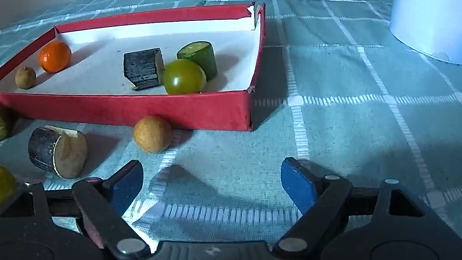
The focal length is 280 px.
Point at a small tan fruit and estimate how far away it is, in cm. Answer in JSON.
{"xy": [152, 132], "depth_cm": 17.7}
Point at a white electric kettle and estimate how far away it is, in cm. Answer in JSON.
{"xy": [430, 23], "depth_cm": 24.5}
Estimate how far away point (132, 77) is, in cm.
23.5
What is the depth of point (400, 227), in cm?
5.4
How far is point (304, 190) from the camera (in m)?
0.106
